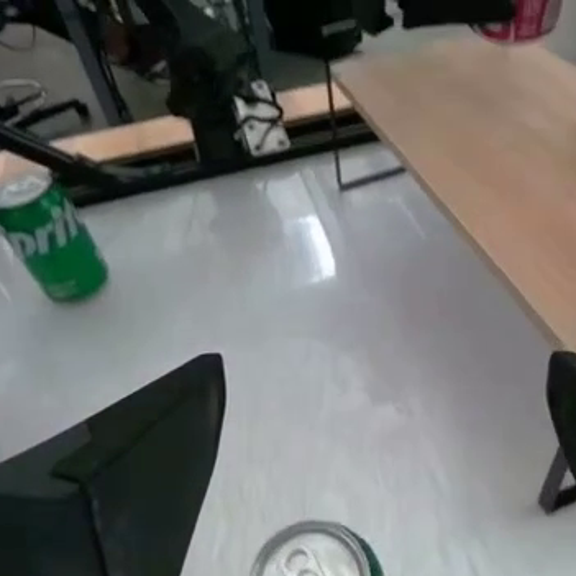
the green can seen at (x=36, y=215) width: 63 millimeters
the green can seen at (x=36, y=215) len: 128 millimeters
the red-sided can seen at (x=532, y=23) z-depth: 380 millimeters
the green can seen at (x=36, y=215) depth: 467 millimeters
